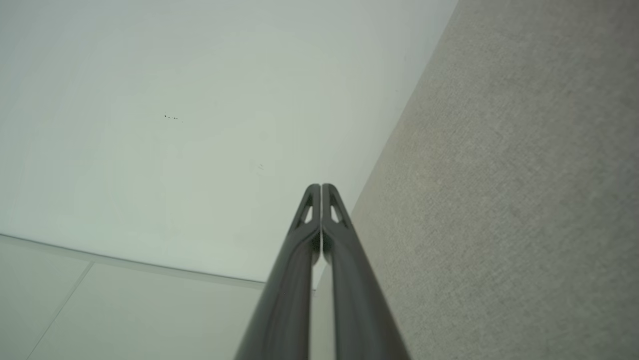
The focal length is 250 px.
how about the surface at 399,277, is it farther than 20 centimeters from the camera
(A) No
(B) Yes
(B)
distance from the surface at 179,77 to the surface at 102,105?
(A) 106.7 centimeters
(B) 24.2 centimeters
(C) 39.7 centimeters
(D) 65.1 centimeters
(B)
the surface at 497,232 further than 30 centimeters from cam
(A) Yes
(B) No
(B)
